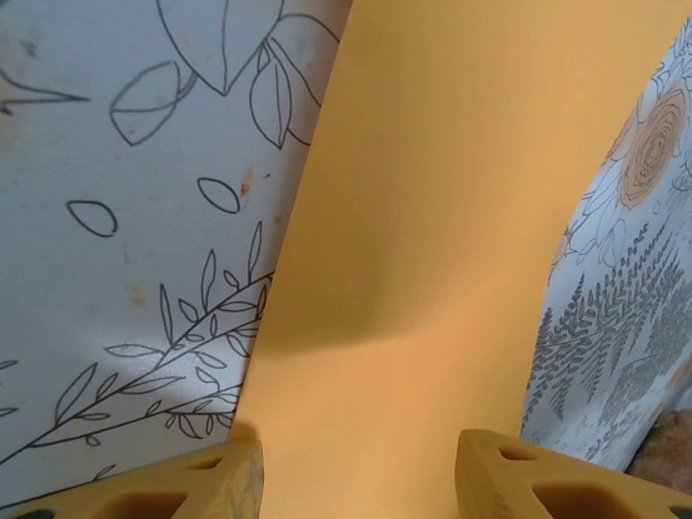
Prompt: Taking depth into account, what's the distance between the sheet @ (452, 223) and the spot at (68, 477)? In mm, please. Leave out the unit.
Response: 76

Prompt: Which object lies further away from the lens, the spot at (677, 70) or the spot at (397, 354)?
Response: spot at (677, 70)

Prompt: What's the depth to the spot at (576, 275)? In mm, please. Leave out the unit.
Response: 160

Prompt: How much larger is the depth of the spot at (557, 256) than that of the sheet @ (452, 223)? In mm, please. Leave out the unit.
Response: 48

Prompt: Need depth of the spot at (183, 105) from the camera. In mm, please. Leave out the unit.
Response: 58

